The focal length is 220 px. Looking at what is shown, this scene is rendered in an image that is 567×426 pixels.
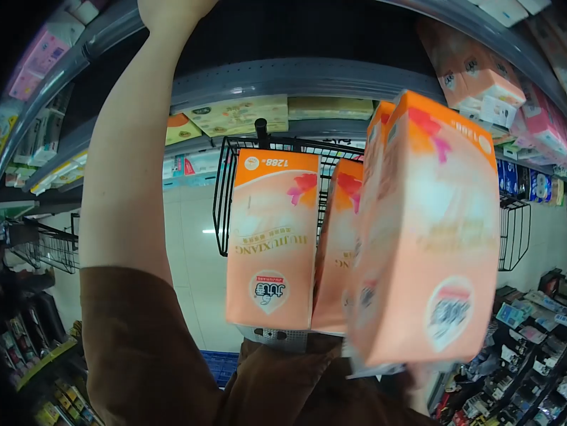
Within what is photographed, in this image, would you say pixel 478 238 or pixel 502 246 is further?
pixel 502 246

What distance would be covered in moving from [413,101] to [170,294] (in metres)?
0.32

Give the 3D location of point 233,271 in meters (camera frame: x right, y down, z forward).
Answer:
(-0.086, 0.098, 0.356)

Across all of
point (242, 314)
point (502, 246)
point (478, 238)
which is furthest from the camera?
point (502, 246)

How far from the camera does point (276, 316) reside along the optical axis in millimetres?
343

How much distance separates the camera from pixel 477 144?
18.9 centimetres

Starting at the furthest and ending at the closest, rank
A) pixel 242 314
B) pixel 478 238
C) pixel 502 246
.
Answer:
pixel 502 246 → pixel 242 314 → pixel 478 238

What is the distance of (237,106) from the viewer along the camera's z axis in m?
0.53

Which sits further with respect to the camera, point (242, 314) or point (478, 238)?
point (242, 314)

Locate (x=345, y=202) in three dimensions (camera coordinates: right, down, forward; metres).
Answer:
(0.109, -0.018, 0.376)

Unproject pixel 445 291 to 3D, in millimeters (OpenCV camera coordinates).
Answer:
(153, 73, 155)

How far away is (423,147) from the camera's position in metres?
0.19

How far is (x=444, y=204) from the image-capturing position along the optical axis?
0.563 feet

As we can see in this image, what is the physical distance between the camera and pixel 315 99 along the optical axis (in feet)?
2.12

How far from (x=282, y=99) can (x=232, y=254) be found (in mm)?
407

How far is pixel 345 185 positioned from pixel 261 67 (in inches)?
12.57

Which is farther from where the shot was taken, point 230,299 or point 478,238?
point 230,299

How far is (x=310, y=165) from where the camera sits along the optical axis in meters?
0.40

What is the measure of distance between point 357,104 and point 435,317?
0.71 m

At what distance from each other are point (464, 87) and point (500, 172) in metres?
1.44

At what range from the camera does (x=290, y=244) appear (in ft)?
1.18

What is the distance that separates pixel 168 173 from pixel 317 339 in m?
1.25

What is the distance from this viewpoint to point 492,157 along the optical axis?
18.6 centimetres
